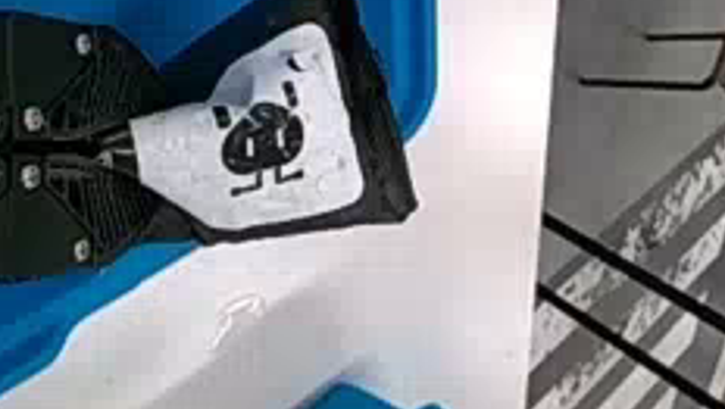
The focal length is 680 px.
[request] Compute the depth of the surface at 651,98 in camera coordinates.
[A] 976.7 centimeters
[B] 493.9 centimeters
[C] 249.7 centimeters
[D] 1931.6 centimeters
[reply] C
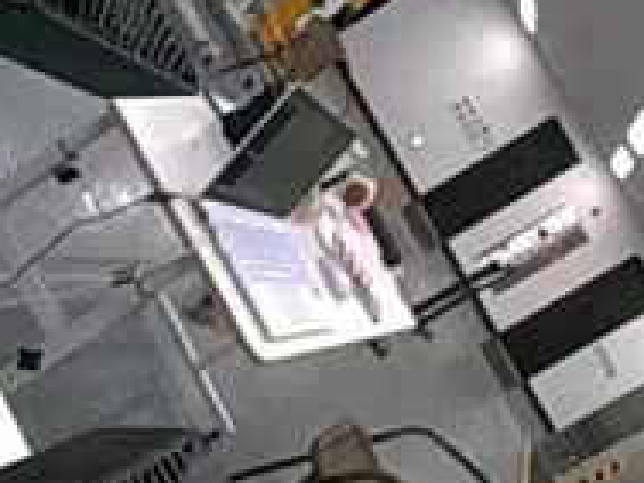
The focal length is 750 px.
[request] Compute the depth of the surface at 169,145 in camera coordinates.
[A] 49.9 centimeters
[B] 78.8 centimeters
[C] 31.7 centimeters
[D] 124.3 centimeters
[reply] D
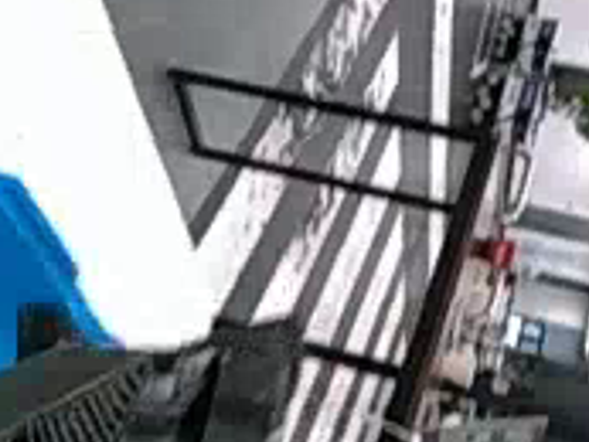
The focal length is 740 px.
[request] Compute the depth of the surface at 240,297 in camera coordinates.
[A] 33.7 centimeters
[B] 306.8 centimeters
[C] 70.4 centimeters
[D] 146.9 centimeters
[reply] B
